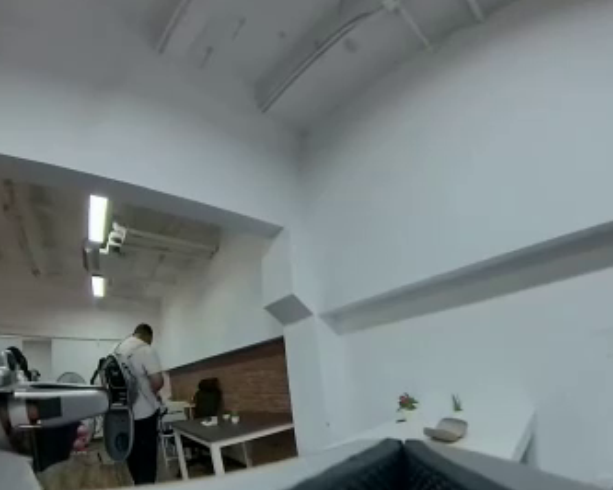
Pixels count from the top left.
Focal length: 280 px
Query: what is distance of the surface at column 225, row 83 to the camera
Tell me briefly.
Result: Somewhere near 2.36 metres.
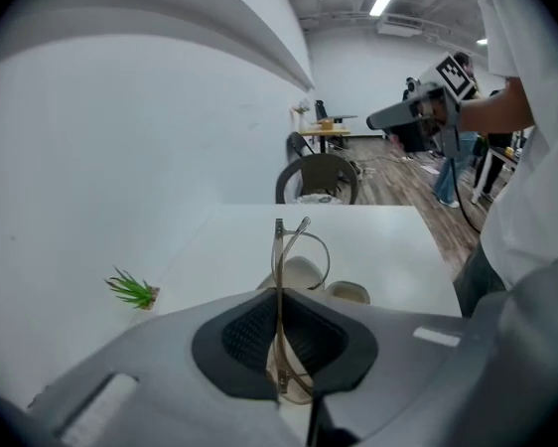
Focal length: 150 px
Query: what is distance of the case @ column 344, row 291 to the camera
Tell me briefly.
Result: Somewhere near 0.20 metres.
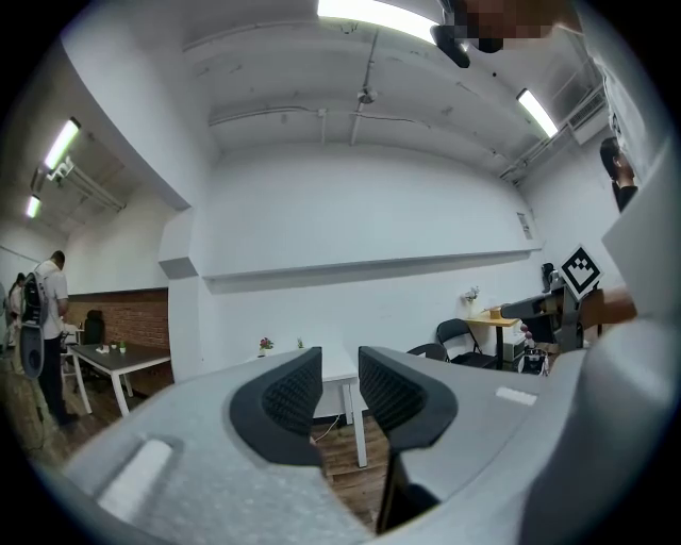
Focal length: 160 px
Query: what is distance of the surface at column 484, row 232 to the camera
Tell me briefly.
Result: Somewhere near 1.79 metres.
